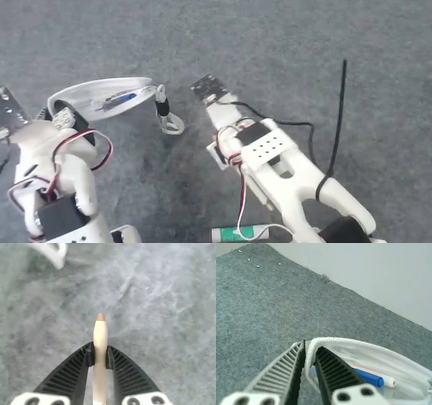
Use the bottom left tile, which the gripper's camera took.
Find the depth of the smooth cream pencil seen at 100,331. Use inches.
4.7 in
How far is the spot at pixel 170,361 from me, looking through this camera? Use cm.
15.8 cm
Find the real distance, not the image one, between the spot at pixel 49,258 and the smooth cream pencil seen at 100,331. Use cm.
8.7 cm
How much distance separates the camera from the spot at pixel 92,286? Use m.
0.149 m
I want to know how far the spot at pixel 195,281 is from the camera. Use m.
0.150 m
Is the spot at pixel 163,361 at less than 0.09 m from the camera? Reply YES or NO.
NO
